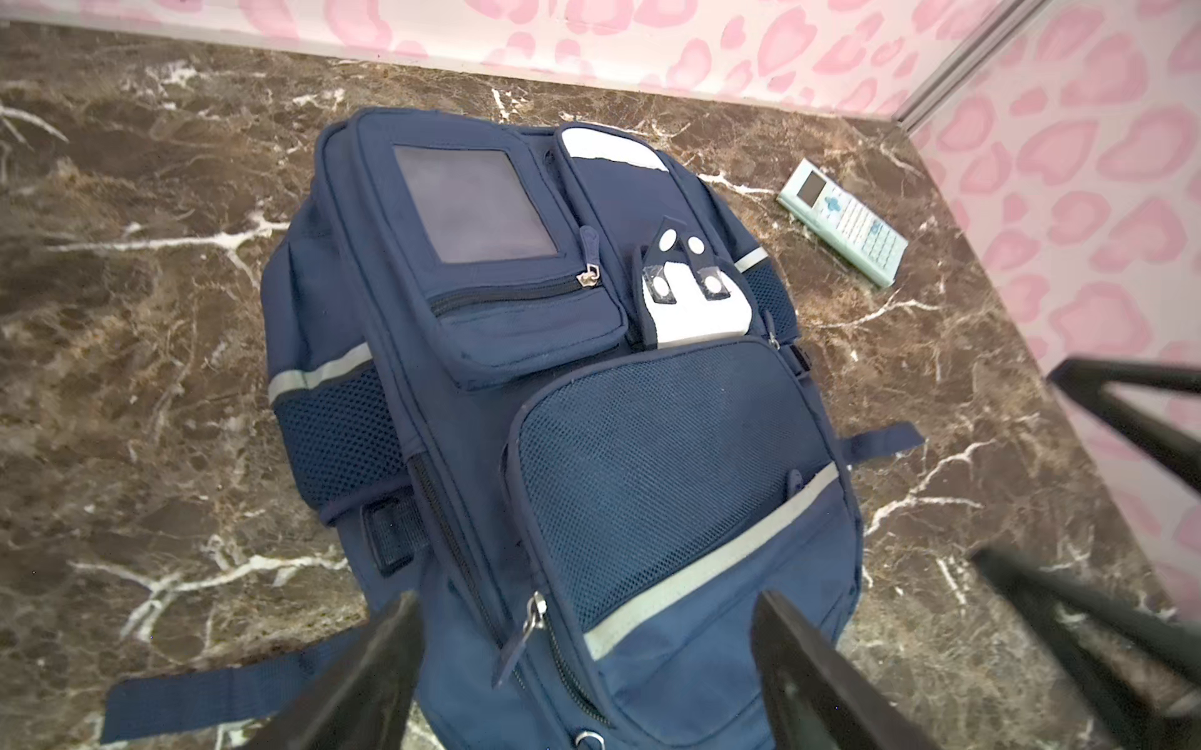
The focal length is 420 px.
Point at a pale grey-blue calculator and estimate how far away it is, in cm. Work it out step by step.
Position in the image: (843, 222)
Edge pixels: (788, 178), (898, 268)
Size in pixels = sqrt((898 - 788)^2 + (268 - 178)^2) = 142 px
Physical size: about 16.2 cm
Distance = focal length * physical size / size in pixels = 420 * 16.2 / 142 = 47.9 cm
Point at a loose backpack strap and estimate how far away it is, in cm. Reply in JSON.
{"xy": [214, 694], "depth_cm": 22.2}
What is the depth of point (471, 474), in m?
0.192
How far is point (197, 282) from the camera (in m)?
0.291
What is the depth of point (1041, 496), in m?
0.446
